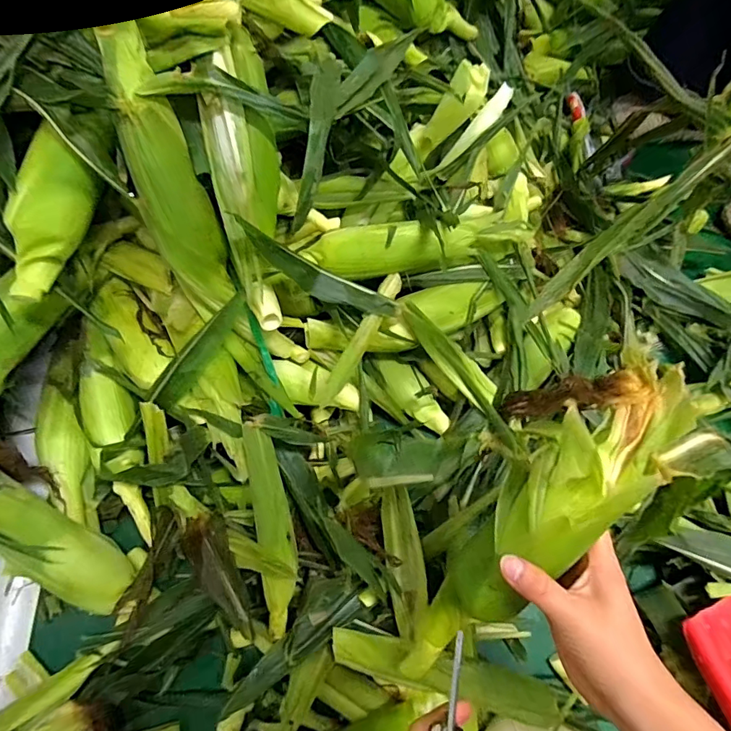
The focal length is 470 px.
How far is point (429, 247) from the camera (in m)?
0.529
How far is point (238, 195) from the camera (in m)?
0.409
